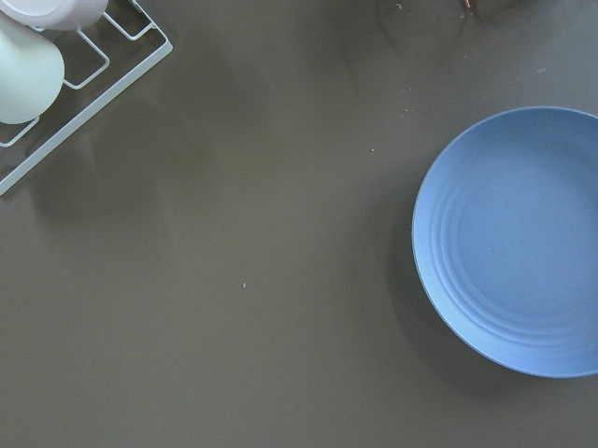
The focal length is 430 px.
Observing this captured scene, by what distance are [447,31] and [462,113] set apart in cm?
8.3

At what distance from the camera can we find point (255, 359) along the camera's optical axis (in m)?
0.383

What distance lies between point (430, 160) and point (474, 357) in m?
0.178

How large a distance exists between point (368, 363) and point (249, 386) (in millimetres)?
105

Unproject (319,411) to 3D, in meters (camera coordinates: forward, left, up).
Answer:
(0.374, -0.017, -0.159)

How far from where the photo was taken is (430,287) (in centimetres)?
36.4

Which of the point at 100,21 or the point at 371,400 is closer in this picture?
the point at 371,400

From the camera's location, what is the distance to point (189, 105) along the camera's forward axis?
1.373 feet

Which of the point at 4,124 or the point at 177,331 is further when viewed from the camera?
the point at 4,124

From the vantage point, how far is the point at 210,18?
16.92 inches

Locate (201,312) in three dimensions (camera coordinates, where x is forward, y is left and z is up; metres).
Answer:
(0.391, 0.088, -0.077)

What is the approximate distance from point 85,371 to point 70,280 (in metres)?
0.084

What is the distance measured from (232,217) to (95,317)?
154 millimetres

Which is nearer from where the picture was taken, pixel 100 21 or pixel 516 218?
pixel 516 218

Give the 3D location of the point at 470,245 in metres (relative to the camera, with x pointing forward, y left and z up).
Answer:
(0.384, -0.151, -0.017)

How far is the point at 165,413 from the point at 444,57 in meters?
0.414

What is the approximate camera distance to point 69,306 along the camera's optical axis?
39.8cm

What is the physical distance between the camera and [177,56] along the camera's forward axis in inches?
16.78

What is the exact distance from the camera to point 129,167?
413 mm

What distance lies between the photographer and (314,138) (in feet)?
1.336

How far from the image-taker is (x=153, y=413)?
1.250 feet
